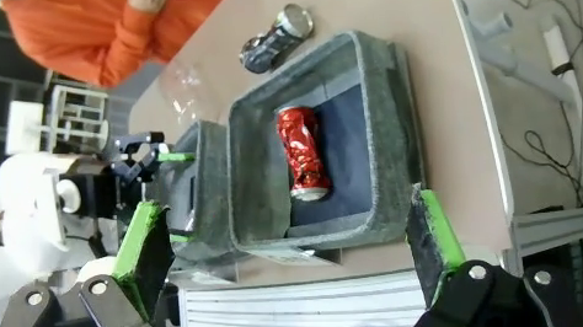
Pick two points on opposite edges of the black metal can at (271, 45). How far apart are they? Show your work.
Physical size ≈ 13.8 cm
Opposite edges: (246, 69), (308, 11)
Size in pixels = √((308 − 246)² + (69 − 11)²) = 85 px
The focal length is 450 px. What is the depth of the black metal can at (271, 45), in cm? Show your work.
Depth = focal length × physical size / size in pixels = 450 × 13.8 / 85 = 73.1 cm
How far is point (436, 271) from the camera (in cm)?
10.9
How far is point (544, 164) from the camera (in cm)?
105.9
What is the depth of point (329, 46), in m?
0.512
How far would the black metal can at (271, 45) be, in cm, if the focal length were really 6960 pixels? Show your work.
Depth = focal length × physical size / size in pixels = 6960 × 13.8 / 85 = 1130.0 cm
